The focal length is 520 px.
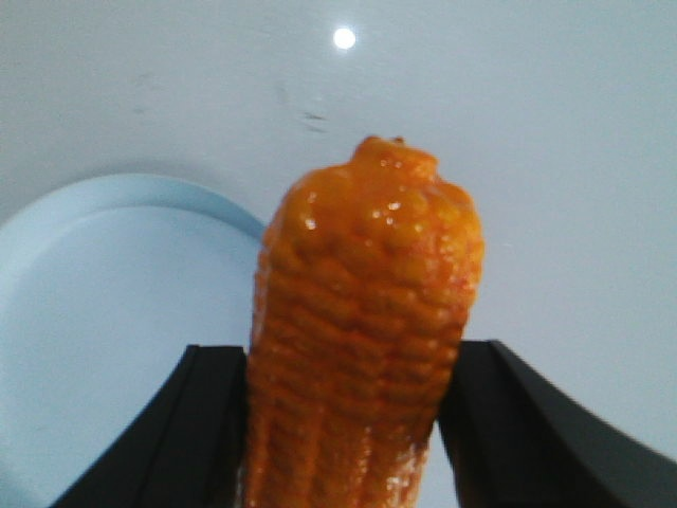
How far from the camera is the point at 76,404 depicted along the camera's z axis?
0.827ft

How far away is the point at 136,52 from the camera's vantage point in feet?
0.898

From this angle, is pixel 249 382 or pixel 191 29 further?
pixel 191 29

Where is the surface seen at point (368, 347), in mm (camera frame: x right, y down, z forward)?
(6, 18, 90)

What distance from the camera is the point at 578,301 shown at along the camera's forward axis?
259mm

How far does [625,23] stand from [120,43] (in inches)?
10.43

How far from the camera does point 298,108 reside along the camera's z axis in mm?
270

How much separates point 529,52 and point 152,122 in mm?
199

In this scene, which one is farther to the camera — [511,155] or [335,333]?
[511,155]

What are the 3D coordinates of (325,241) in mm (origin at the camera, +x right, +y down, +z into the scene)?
(-2, 0, 88)

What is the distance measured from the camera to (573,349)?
0.842ft

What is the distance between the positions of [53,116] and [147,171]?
0.187 ft

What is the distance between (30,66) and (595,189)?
29.7cm

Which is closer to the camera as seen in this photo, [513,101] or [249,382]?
[249,382]

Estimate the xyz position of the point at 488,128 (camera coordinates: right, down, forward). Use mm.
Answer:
(79, -58, 269)

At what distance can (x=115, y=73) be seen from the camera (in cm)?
27.2

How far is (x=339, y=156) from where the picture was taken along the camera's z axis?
26.8cm

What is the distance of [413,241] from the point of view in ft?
0.284

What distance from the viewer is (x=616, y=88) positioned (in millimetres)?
272

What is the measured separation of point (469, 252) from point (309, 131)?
102 millimetres

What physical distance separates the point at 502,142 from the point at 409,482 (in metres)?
0.205
